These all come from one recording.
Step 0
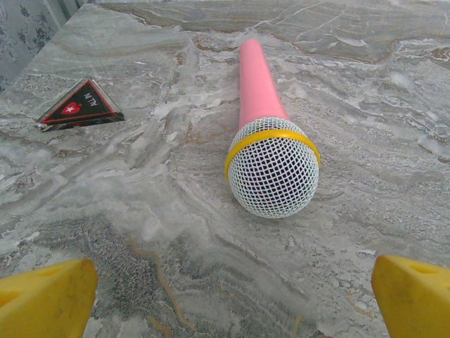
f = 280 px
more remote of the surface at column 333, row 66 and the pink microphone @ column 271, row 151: The surface at column 333, row 66
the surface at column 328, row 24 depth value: 30.3 cm
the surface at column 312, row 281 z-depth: 14.3 cm
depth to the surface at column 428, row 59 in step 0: 25.5 cm
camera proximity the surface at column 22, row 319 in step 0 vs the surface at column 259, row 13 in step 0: The surface at column 22, row 319 in step 0
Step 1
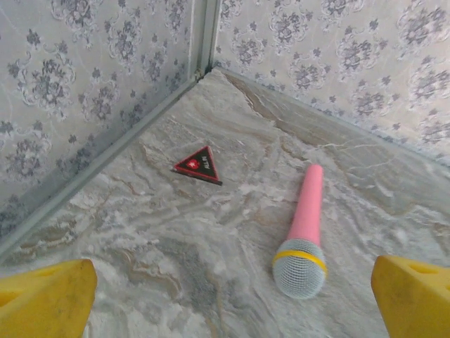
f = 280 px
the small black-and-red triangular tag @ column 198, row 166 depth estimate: 35.5 cm
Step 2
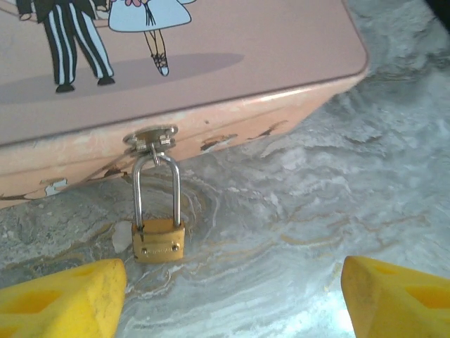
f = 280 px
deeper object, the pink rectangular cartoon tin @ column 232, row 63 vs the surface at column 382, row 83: The surface at column 382, row 83
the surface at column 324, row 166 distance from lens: 22.4 cm
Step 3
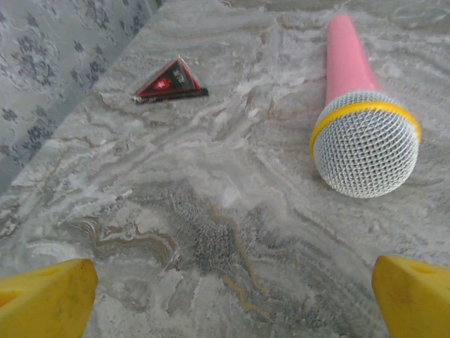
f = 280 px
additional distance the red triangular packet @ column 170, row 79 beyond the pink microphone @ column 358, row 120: 12.0 cm
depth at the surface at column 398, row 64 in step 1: 40.5 cm
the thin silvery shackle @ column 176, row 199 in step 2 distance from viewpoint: 15.4 cm
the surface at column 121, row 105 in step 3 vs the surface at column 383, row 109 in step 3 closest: The surface at column 383, row 109 in step 3
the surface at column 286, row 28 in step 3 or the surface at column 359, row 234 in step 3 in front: The surface at column 359, row 234 in step 3
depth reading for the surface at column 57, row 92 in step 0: 25.5 cm
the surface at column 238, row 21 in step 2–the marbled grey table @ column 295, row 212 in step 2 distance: 13.7 cm
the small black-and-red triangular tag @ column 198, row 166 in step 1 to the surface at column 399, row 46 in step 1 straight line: 33.2 cm
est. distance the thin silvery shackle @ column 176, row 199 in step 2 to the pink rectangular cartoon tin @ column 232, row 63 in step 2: 7.7 cm
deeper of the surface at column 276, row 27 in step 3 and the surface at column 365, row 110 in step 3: The surface at column 276, row 27 in step 3
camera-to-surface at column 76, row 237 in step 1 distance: 28.2 cm
